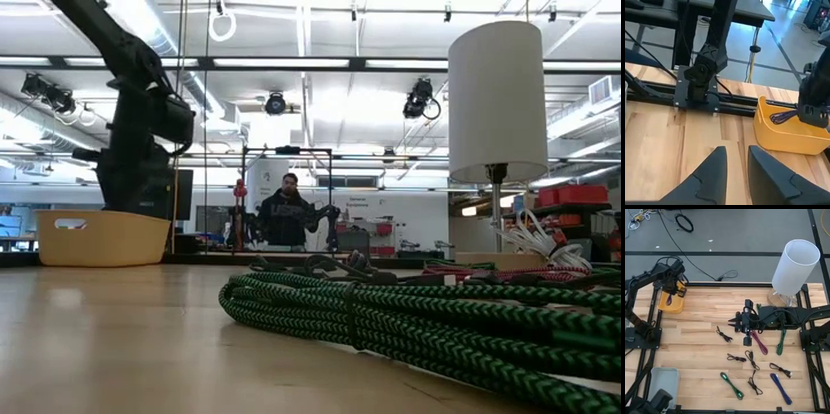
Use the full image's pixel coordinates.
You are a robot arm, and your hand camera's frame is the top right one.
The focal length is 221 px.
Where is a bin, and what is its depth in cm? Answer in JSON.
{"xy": [794, 135], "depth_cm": 51.6}
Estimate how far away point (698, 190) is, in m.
0.063
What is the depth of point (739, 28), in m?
3.573
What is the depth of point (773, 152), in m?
0.559
